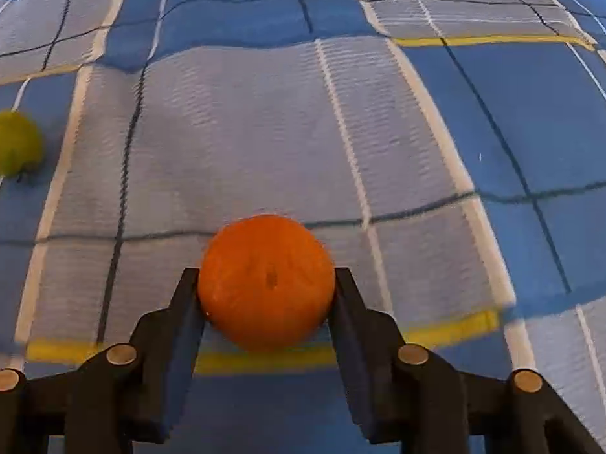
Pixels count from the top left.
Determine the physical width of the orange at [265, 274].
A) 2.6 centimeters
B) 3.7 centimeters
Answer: B)
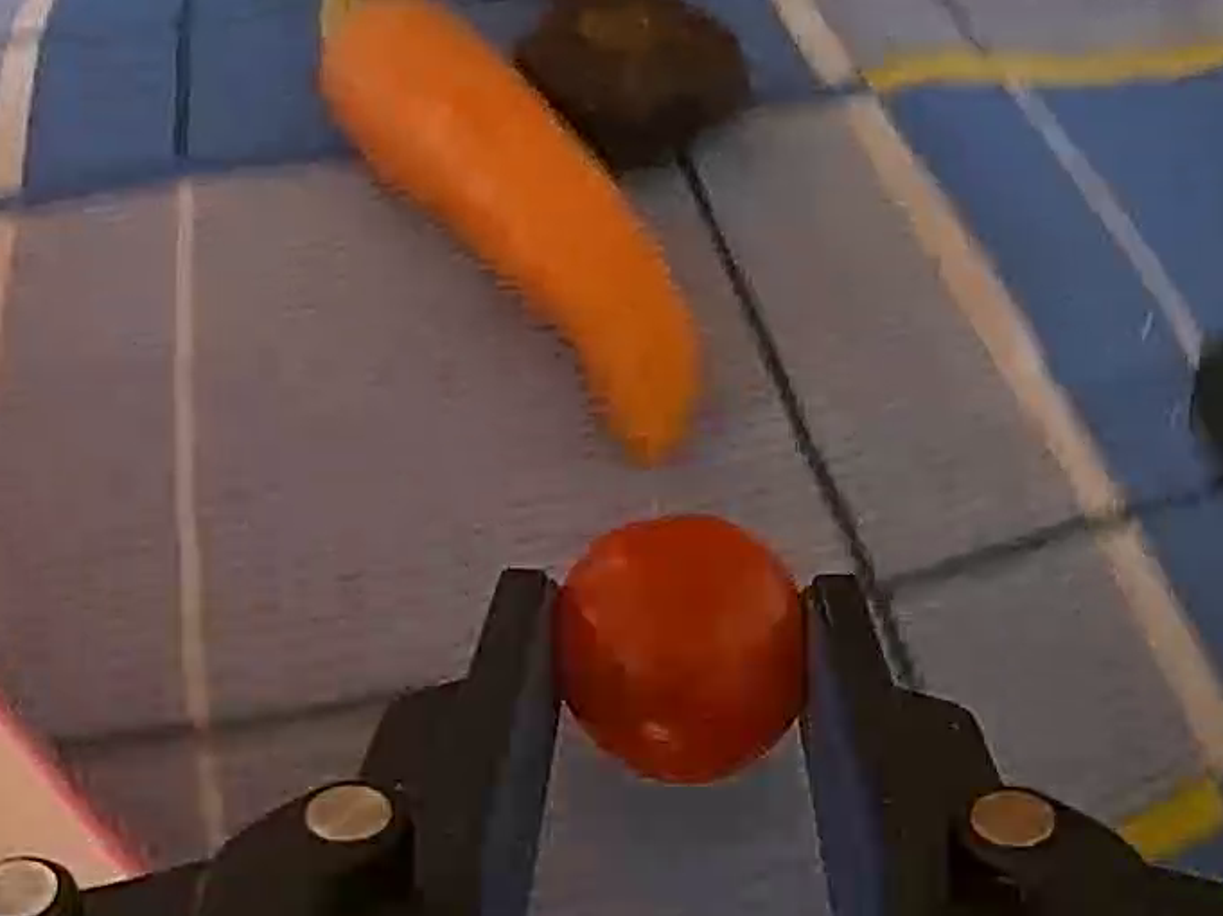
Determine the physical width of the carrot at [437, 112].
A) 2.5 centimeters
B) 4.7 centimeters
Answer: A)
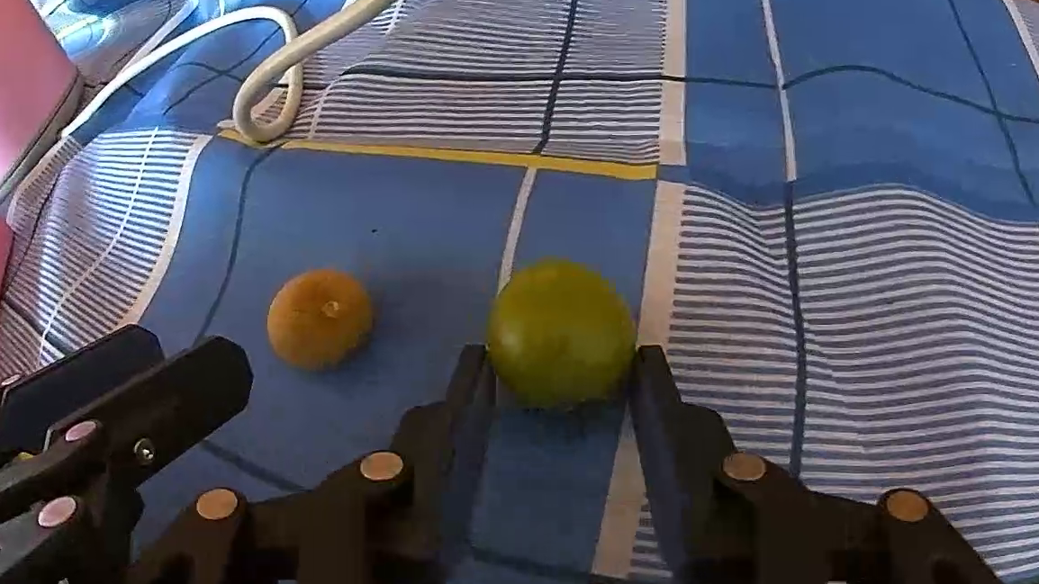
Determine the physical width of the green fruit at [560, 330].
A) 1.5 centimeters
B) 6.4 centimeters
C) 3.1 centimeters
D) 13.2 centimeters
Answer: C)
